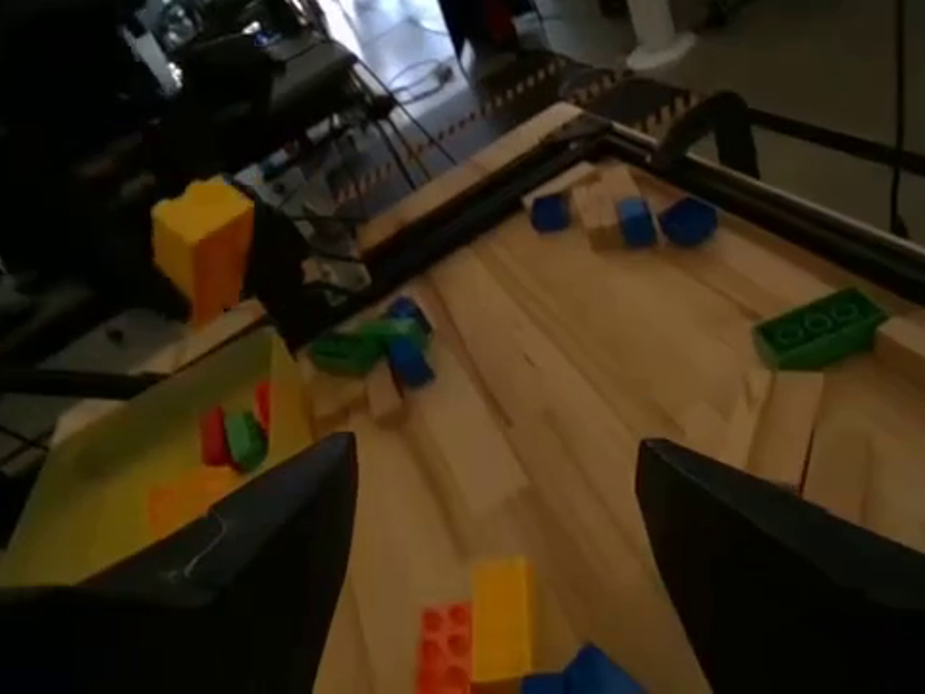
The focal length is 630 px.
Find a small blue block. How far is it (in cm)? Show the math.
Pixel: (690, 220)
Edge pixels: (677, 202), (702, 241)
Apparent size = sqrt((702 - 677)^2 + (241 - 202)^2) = 46 px
Physical size: about 3.8 cm
Depth = focal length * physical size / apparent size = 630 * 3.8 / 46 = 52.0 cm
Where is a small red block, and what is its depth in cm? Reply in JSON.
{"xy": [214, 446], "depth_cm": 53.4}
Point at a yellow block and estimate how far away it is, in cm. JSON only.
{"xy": [505, 575], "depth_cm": 34.2}
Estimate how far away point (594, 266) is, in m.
0.53
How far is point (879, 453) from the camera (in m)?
0.32
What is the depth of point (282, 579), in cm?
7.2
